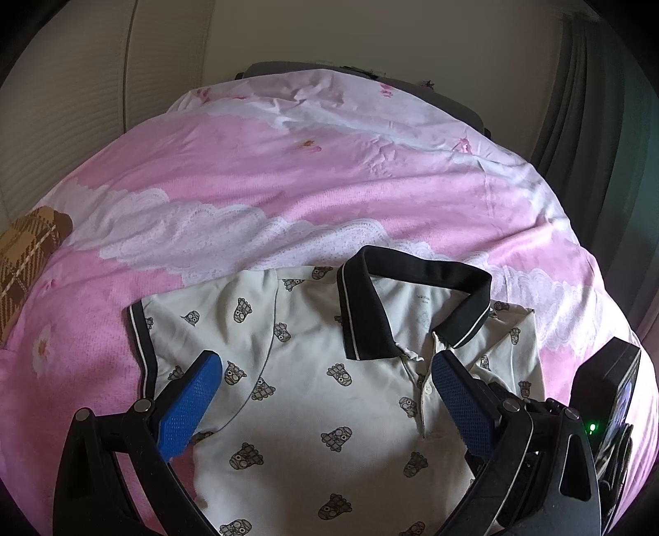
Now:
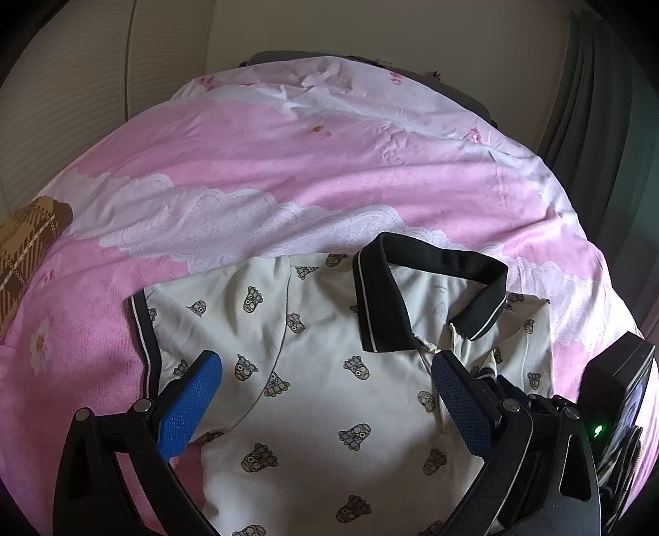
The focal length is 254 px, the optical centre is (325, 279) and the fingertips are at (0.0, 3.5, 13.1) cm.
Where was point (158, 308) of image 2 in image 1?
[154, 318]
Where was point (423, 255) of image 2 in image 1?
[406, 266]
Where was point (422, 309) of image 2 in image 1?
[405, 319]
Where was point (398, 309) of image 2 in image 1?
[379, 319]
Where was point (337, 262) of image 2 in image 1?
[323, 274]
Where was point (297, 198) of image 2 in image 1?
[286, 213]
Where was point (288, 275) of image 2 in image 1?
[275, 287]
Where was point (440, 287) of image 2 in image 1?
[423, 297]
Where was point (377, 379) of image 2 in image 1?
[359, 385]
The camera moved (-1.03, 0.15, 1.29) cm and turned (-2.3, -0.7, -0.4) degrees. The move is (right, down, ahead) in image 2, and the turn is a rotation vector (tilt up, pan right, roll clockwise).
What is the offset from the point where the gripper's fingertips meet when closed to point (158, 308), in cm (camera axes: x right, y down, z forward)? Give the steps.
Same point in image 1: (154, 318)
Lens distortion: too large to triangulate
Depth ~ 17.0 cm
Right of the camera ~ -13.3 cm
Down from the camera ~ 2.3 cm
Offset = (right, down, depth) - fingertips = (-13.3, 2.3, 17.0) - (0.0, 3.5, 13.1) = (-13.3, -1.2, 3.9) cm
Between the fingers? no
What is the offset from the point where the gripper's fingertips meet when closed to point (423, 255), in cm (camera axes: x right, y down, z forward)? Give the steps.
Same point in image 1: (406, 266)
Lens distortion: too large to triangulate
Depth ~ 24.0 cm
Right of the camera ~ 9.8 cm
Down from the camera ~ -2.5 cm
Offset = (right, down, depth) - fingertips = (9.8, -2.5, 24.0) - (0.0, 3.5, 13.1) = (9.8, -6.0, 10.9) cm
Between the fingers? no
